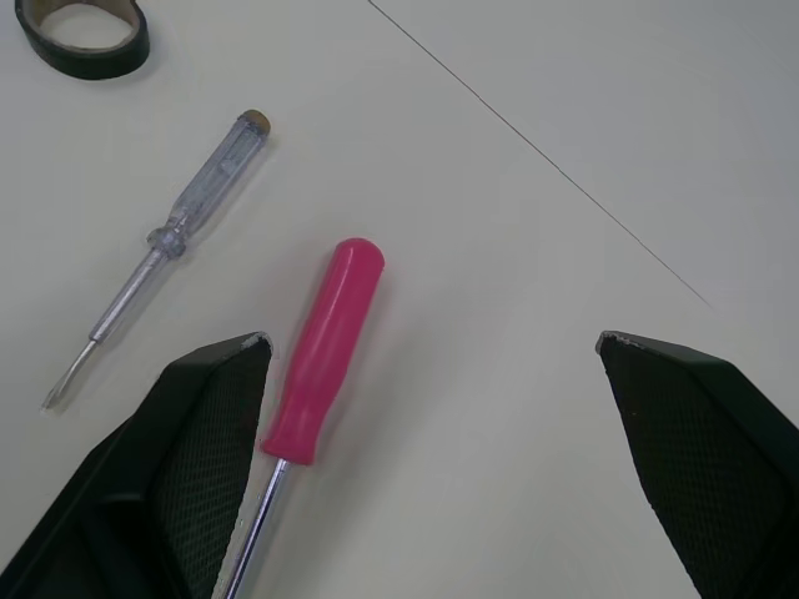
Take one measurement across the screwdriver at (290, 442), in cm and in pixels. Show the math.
Real size ≈ 11.9 cm
Opposite edges: (251, 554), (363, 239)
Apparent size = √((363 - 251)² + (554 - 239)²) = 334 px
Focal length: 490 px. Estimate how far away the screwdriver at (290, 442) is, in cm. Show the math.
Distance from the camera = focal length · real size / apparent size = 490 · 11.9 / 334 = 17.5 cm
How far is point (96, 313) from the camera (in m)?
0.17
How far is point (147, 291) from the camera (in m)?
0.17
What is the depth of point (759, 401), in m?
0.07
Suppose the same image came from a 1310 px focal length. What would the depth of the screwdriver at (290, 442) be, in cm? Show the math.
Distance from the camera = focal length · real size / apparent size = 1310 · 11.9 / 334 = 46.7 cm
